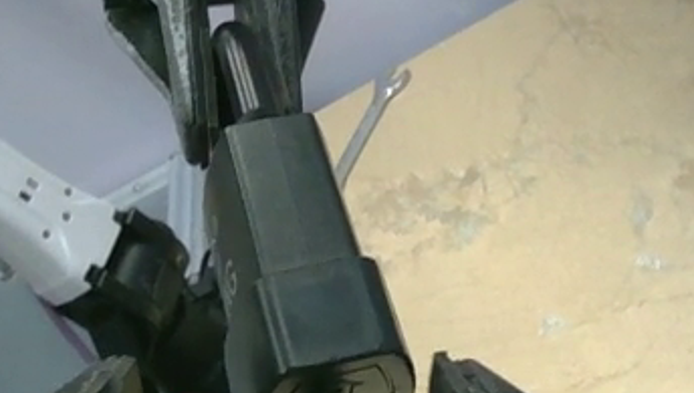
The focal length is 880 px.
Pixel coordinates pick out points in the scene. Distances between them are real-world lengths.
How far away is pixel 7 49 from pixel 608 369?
608 millimetres

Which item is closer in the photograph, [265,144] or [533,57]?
[265,144]

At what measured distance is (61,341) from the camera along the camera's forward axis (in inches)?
31.33

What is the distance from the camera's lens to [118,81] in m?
0.85

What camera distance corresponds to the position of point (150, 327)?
0.59m

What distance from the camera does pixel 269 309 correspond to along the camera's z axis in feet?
0.43

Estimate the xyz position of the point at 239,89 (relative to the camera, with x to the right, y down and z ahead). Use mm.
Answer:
(-22, -22, 178)

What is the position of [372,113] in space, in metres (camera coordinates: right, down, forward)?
(0.021, -0.075, 0.791)

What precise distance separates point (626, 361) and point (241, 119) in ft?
1.30

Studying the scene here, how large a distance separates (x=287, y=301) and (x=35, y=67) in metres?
0.77

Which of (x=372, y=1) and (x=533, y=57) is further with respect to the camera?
(x=372, y=1)

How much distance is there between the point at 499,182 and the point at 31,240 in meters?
0.33

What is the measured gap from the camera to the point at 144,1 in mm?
231

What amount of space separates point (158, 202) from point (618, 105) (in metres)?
0.46

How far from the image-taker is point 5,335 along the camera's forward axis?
85.1cm

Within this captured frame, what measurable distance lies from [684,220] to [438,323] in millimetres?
169

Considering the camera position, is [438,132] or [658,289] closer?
[658,289]

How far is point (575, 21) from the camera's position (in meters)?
0.73

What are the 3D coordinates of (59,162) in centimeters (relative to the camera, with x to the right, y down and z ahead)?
(-30.3, -3.6, 90.5)

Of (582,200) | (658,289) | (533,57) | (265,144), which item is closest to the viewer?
(265,144)

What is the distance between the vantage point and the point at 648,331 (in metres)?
0.52

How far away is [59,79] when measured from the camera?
838mm

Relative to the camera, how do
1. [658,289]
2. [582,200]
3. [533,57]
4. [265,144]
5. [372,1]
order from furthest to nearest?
[372,1], [533,57], [582,200], [658,289], [265,144]
